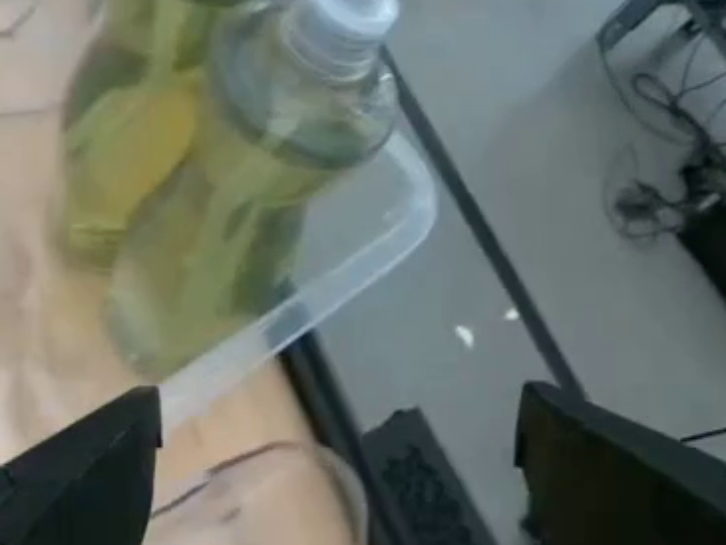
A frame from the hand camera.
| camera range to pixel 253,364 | 204 mm |
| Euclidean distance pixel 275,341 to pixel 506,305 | 1498 mm |
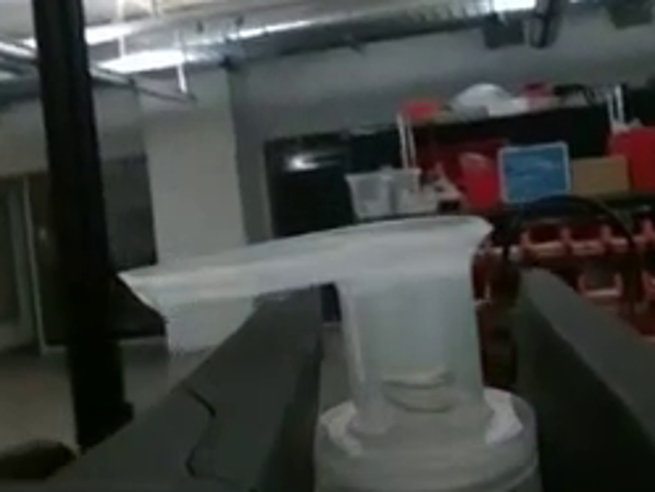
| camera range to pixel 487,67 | 5336 mm |
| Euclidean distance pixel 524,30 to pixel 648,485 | 5545 mm |
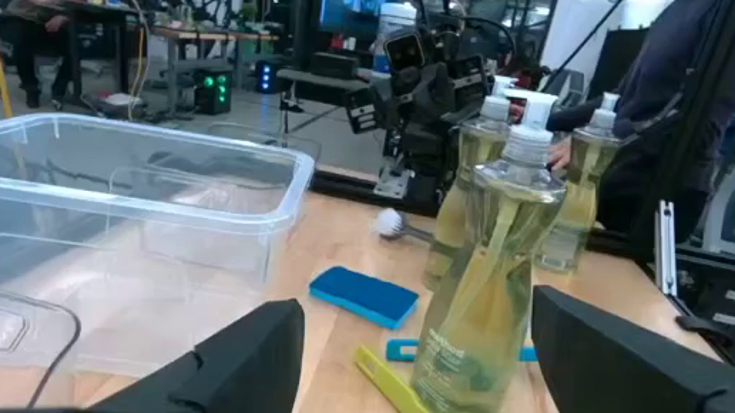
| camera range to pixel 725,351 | 519 mm |
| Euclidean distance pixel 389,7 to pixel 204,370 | 1482 mm |
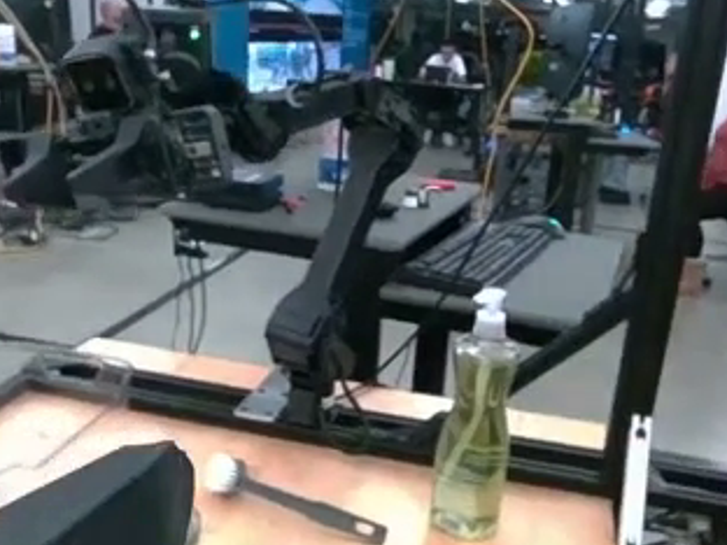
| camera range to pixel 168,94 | 600 mm |
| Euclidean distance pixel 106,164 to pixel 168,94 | 117 mm |
